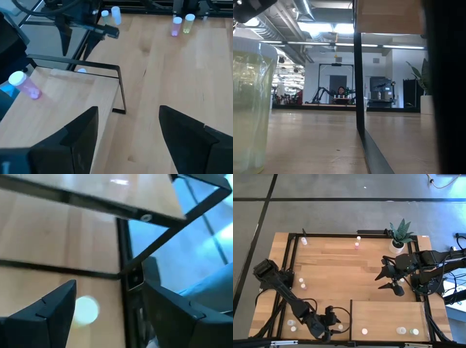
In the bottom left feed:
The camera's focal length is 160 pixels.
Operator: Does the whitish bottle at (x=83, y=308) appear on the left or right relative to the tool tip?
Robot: Going by the photo, left.
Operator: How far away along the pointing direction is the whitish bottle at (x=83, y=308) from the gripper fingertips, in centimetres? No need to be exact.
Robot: About 3 centimetres, forward only.
